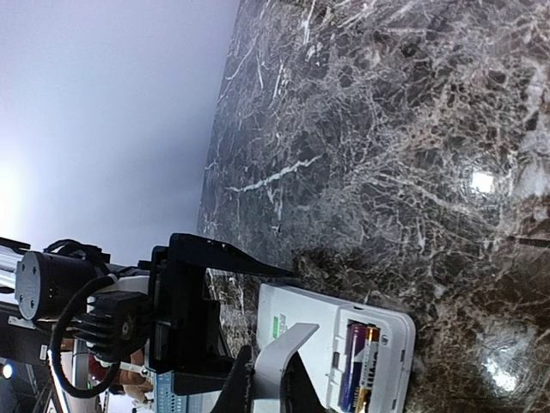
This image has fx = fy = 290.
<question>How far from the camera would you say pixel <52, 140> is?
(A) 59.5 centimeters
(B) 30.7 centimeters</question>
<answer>A</answer>
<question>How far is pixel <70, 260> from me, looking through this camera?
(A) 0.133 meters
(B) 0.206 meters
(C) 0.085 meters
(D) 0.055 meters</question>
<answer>B</answer>
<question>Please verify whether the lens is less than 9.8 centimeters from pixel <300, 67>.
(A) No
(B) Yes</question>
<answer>A</answer>
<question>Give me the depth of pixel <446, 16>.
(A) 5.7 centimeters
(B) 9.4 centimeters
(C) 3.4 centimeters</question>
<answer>B</answer>
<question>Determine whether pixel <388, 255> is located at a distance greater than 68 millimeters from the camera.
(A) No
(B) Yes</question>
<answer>B</answer>
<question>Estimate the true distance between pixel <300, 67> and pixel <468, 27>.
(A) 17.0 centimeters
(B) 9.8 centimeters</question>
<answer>A</answer>
